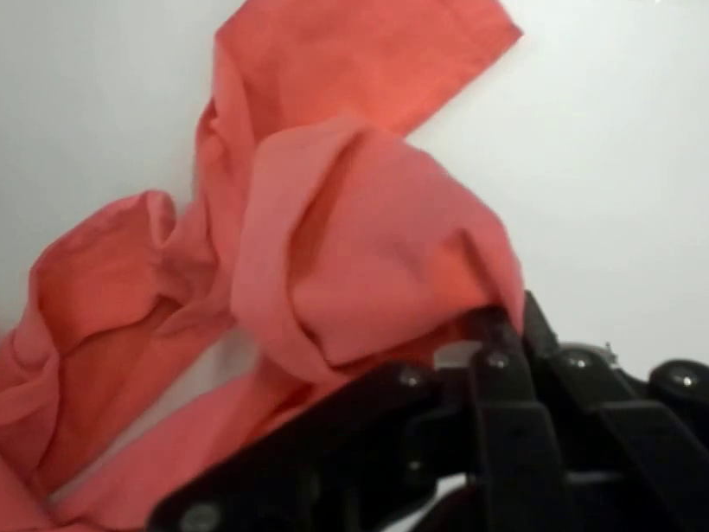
**Estimate how far from the lens the point at (519, 208) is. Answer in millimeters. A rough figure will do.**
319

**Estimate how far from the lens the point at (302, 48) is. Answer in millimeters. A rough figure will do.**
314

**Estimate how far from the lens the point at (316, 35) is. Answer in millimeters. A rough figure will do.**
313

